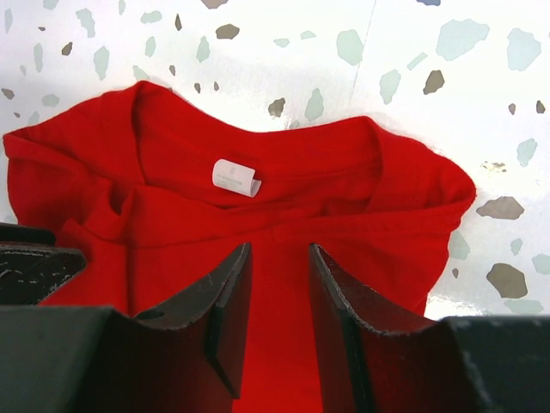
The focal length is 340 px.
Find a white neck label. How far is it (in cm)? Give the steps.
Pixel: (232, 176)
Endpoints: (213, 170), (260, 186)
Apparent size = sqrt((260 - 213)**2 + (186 - 170)**2) = 50 px
Physical size ~ 2.8 cm
Distance = focal length * physical size / apparent size = 340 * 2.8 / 50 = 19.0 cm
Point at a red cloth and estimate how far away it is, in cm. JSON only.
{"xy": [113, 174], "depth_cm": 20.9}
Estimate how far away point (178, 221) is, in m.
0.20
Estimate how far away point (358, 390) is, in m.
0.06
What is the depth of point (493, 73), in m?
0.16
